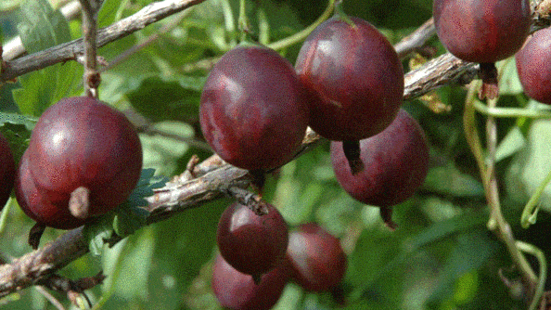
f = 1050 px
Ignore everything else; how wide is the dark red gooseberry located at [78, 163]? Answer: 0.016 m.
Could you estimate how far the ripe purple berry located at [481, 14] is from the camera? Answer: 0.155 m.
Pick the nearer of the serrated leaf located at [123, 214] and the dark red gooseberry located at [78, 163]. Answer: The dark red gooseberry.
